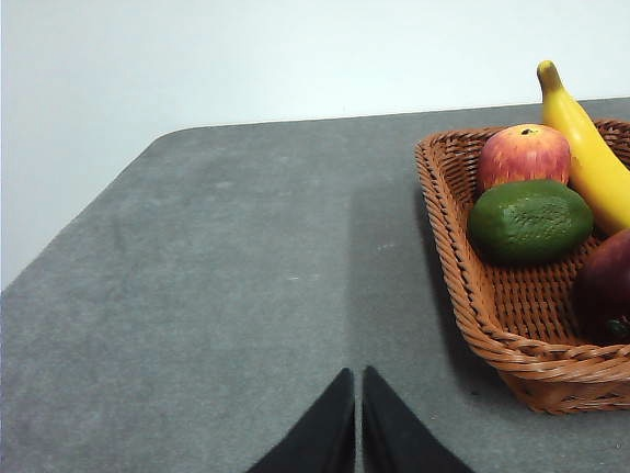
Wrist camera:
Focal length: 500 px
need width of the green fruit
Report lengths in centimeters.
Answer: 5.6 cm
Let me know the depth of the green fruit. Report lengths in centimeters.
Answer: 31.6 cm
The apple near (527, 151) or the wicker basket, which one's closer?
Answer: The wicker basket
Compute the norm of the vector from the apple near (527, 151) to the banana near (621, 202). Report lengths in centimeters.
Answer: 7.2 cm
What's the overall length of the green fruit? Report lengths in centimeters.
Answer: 8.0 cm
